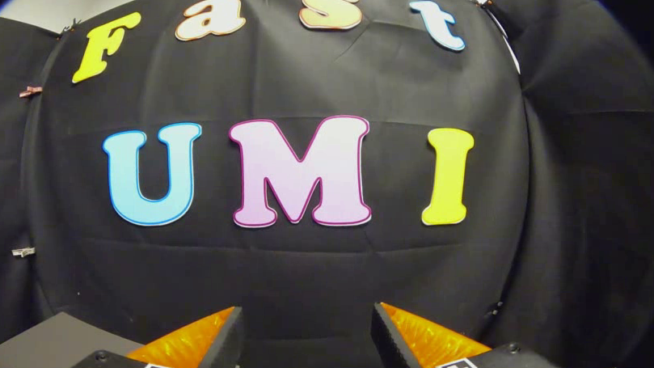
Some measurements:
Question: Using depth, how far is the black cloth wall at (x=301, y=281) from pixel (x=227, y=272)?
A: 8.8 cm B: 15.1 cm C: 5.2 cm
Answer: B

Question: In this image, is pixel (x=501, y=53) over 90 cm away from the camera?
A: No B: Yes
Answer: A

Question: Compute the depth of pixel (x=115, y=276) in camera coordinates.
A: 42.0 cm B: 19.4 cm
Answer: A

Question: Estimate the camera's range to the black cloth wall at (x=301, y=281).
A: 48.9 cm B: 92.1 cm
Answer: A

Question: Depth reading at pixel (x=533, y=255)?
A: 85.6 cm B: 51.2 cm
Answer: B

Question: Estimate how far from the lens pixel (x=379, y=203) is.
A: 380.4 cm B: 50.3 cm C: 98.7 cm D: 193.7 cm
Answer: B

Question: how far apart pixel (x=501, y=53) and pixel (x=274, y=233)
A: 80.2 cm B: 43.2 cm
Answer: A

